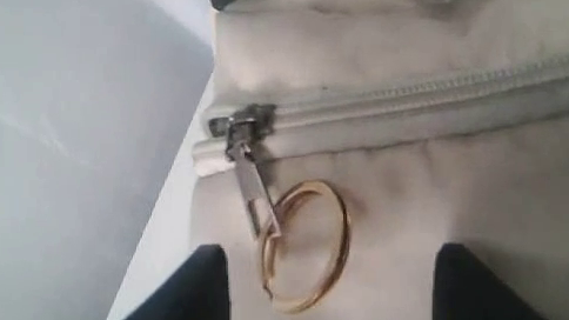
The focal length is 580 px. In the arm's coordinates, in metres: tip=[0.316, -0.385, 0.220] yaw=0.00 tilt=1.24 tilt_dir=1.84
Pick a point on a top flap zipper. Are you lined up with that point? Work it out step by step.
Top flap zipper: at (476, 94)
Going straight down, the gripper lands at: (374, 316)
Gap right in the image ≈ 0.041 m
Gap up in the image ≈ 0.029 m
Image right, in the arm's axes = (cos(yaw), sin(yaw)) = (cos(0.00), sin(0.00)) = (1.000, 0.000)
Image up, in the arm's axes = (-sin(yaw), cos(yaw)) = (0.000, 1.000)
Move = gap right * image right + gap up * image up = 0.041 * (1.000, 0.000) + 0.029 * (0.000, 1.000) = (0.041, 0.029) m
New position = tip + move = (0.316, -0.385) + (0.041, 0.029) = (0.357, -0.356) m
Distance to move = sqrt(0.041^2 + 0.029^2) = 0.050 m
Lined up (within 0.02 m)? 0.050 >= 0.02, so no
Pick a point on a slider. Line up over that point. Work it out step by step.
Slider: at (242, 126)
Going straight down, the gripper lands at: (374, 316)
Gap right in the image ≈ -0.013 m
Gap up in the image ≈ 0.041 m
Image right, in the arm's axes = (cos(yaw), sin(yaw)) = (cos(0.00), sin(0.00)) = (1.000, 0.000)
Image up, in the arm's axes = (-sin(yaw), cos(yaw)) = (0.000, 1.000)
Move = gap right * image right + gap up * image up = -0.013 * (1.000, 0.000) + 0.041 * (0.000, 1.000) = (-0.013, 0.041) m
New position = tip + move = (0.316, -0.385) + (-0.013, 0.041) = (0.303, -0.344) m
Distance to move = sqrt((-0.013)^2 + 0.041^2) = 0.043 m
Lined up to begin with (within 0.02 m)? 0.043 >= 0.02, so no
